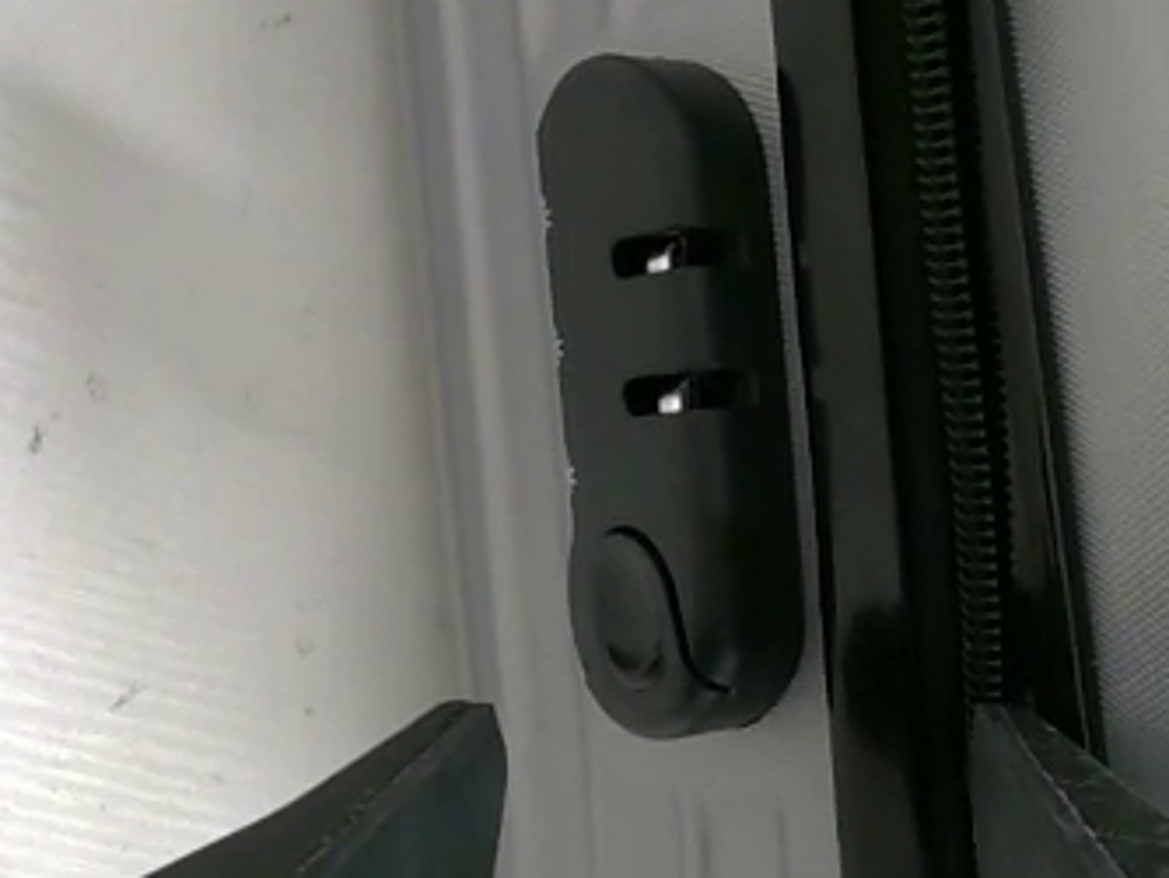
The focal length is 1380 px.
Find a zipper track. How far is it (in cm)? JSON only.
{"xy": [967, 362], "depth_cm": 13.9}
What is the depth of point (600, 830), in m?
0.189
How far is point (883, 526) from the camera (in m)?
0.141
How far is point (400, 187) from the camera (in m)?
0.231
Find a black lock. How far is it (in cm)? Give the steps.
Pixel: (649, 145)
Endpoints: (649, 61), (695, 731)
Apparent size = √((695 - 649)² + (731 - 61)²) = 672 px
Real size ≈ 7.4 cm
Distance from the camera = focal length × real size / apparent size = 1380 × 7.4 / 672 = 15.2 cm
